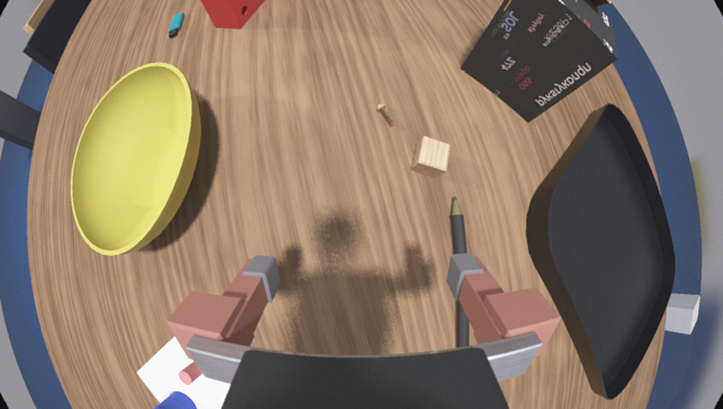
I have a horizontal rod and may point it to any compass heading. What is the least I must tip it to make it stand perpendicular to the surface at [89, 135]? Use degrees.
7
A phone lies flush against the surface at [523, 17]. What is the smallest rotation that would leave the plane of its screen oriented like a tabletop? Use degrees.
90
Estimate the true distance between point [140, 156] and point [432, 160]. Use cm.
27.3
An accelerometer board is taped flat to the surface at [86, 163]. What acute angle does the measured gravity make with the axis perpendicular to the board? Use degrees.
73
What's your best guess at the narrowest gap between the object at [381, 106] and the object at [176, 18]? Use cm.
27.8
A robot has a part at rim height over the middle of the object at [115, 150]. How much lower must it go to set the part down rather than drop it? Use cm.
4.9
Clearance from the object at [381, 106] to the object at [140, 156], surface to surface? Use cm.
14.1
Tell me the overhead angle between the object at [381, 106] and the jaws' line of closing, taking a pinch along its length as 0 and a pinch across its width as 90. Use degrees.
61
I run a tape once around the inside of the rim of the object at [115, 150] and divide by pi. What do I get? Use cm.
16.0
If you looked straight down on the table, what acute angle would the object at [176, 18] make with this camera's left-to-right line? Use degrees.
77
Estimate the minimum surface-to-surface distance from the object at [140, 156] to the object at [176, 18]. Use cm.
10.4
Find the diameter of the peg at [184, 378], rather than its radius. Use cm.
1.2
